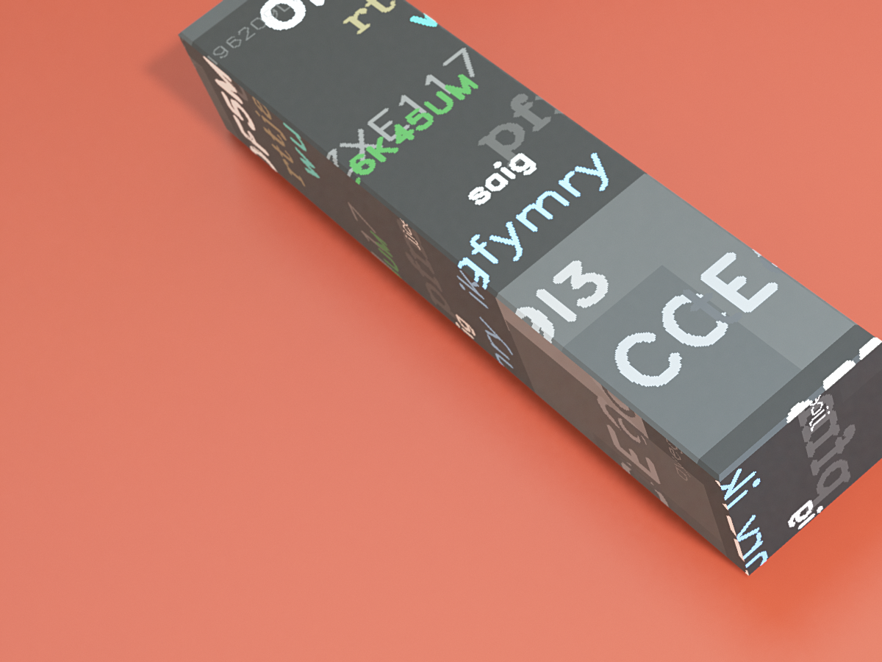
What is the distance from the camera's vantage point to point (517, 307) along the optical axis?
16.86 inches

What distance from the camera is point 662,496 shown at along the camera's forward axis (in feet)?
1.410

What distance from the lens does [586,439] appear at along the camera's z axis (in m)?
0.448

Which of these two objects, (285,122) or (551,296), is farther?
(285,122)

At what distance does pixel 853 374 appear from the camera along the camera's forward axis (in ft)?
1.313

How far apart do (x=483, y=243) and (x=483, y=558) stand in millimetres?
65

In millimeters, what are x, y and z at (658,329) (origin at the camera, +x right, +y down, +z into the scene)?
(42, 0, 415)

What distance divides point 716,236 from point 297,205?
0.412ft

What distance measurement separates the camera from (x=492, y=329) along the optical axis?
45.1 centimetres

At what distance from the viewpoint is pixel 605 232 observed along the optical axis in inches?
17.08

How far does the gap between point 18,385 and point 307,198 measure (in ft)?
0.268

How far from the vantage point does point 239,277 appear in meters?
0.503

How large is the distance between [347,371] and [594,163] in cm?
7.5

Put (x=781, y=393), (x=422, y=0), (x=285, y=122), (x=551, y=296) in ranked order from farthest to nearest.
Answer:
(x=422, y=0)
(x=285, y=122)
(x=551, y=296)
(x=781, y=393)

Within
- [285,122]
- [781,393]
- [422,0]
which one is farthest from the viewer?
[422,0]

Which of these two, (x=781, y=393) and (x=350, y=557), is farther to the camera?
(x=350, y=557)

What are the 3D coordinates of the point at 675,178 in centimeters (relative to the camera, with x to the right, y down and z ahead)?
(5.3, -3.5, 48.5)

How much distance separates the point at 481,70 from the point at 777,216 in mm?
73

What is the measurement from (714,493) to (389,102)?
127 millimetres

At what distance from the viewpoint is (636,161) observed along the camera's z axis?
0.491 meters

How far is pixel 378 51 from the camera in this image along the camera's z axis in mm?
485

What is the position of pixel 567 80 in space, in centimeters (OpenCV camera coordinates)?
(3.0, -6.0, 51.3)

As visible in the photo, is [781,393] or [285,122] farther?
[285,122]
